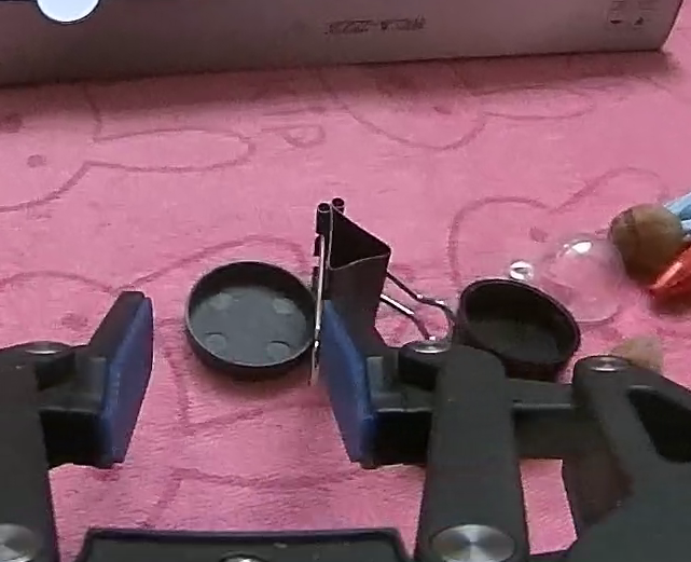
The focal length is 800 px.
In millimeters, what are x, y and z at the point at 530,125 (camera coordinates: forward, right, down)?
(288, 69, -55)

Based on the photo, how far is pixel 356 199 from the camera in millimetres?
246

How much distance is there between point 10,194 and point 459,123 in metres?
0.155

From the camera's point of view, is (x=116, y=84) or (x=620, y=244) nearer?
(x=620, y=244)

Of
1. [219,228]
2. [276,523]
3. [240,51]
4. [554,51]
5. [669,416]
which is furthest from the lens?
[554,51]

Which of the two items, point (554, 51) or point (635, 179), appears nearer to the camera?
point (635, 179)

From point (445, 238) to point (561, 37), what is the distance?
0.131m

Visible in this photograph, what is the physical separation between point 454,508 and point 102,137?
205 millimetres

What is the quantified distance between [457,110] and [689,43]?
154 millimetres

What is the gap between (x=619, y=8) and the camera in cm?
31.6

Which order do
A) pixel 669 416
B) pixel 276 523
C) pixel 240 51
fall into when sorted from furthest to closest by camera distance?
pixel 240 51, pixel 276 523, pixel 669 416

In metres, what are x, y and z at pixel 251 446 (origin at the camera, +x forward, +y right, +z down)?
(0.184, -0.021, 0.039)

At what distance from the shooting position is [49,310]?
19.8 cm

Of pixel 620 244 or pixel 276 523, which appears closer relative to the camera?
pixel 276 523

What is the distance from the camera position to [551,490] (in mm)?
186

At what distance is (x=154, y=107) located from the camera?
261 mm

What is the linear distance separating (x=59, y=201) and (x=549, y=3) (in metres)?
0.202

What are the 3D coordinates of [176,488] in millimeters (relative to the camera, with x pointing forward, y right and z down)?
(173, -36, 47)

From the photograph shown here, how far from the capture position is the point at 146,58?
0.263m

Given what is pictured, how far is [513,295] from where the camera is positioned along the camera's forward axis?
21.4 centimetres

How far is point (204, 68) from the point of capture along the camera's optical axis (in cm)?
27.4

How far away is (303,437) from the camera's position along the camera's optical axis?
18.8cm

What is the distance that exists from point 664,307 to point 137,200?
0.162 meters
